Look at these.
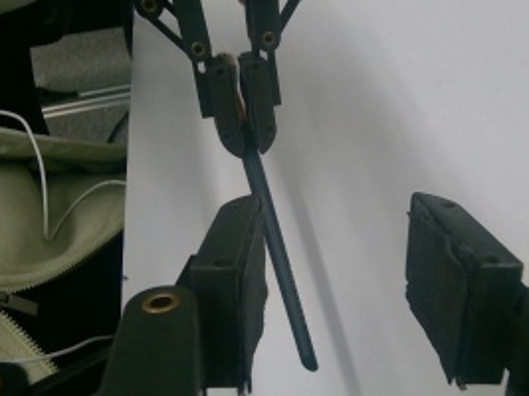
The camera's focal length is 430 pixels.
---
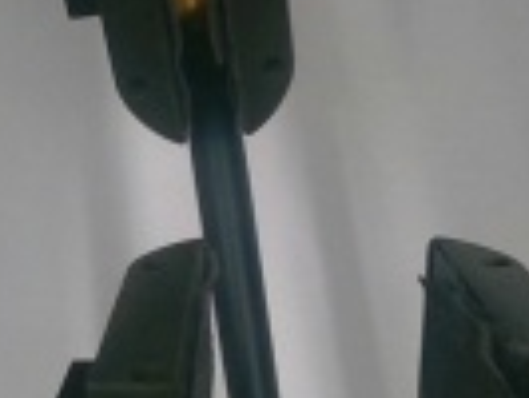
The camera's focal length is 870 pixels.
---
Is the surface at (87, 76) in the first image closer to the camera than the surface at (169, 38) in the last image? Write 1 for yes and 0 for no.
0

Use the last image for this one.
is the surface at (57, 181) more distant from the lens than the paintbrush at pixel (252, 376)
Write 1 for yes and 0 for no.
1

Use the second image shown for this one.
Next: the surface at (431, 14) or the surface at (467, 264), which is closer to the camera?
surface at (467, 264)

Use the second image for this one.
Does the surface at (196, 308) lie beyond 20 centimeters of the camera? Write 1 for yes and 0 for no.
0

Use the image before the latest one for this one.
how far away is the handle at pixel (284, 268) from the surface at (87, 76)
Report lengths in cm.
147.0

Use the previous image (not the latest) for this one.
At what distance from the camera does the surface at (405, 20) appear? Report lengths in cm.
34.5

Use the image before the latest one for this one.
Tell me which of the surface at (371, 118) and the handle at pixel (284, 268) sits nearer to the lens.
handle at pixel (284, 268)

